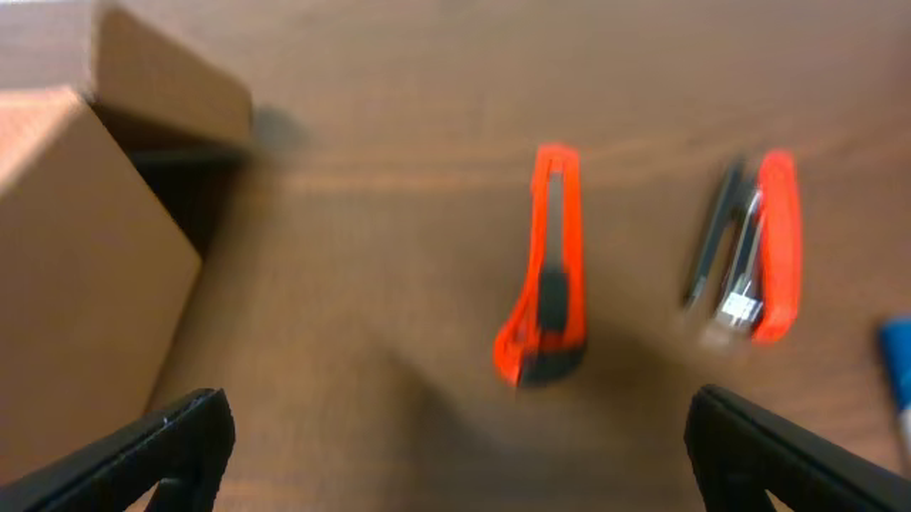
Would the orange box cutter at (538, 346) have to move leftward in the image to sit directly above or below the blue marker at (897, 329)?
No
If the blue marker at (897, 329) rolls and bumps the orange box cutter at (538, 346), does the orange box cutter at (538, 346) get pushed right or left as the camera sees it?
Left
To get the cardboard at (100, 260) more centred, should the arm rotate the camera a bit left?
Yes
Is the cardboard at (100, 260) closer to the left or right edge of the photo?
Left
